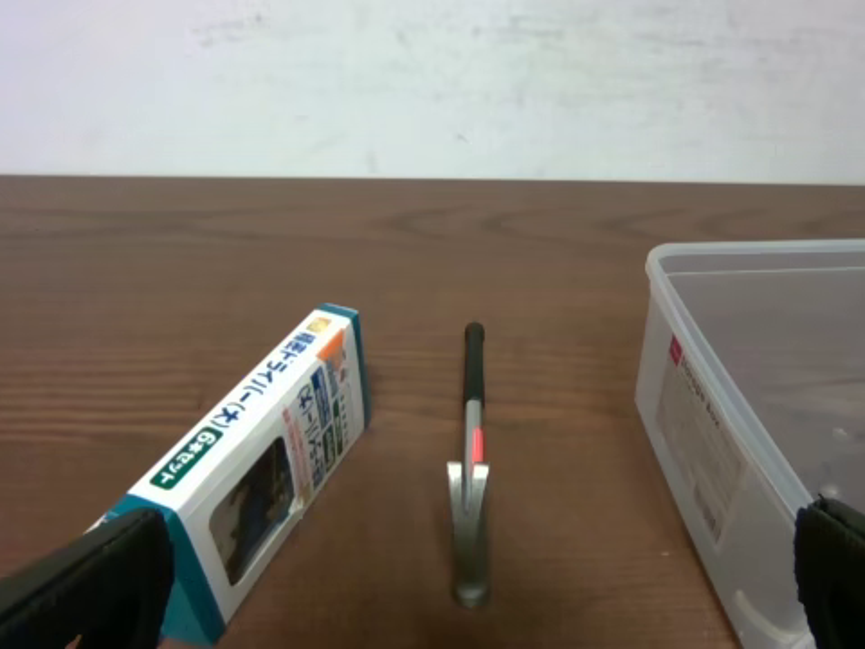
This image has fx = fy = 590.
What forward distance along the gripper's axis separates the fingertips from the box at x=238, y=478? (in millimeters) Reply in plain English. Measured along the approach axis, the fingertips are short of the box at x=238, y=478 by 100 mm.
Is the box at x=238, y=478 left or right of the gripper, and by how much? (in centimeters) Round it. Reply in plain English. To line the gripper up with the box at x=238, y=478, it needs to move 10 cm left.
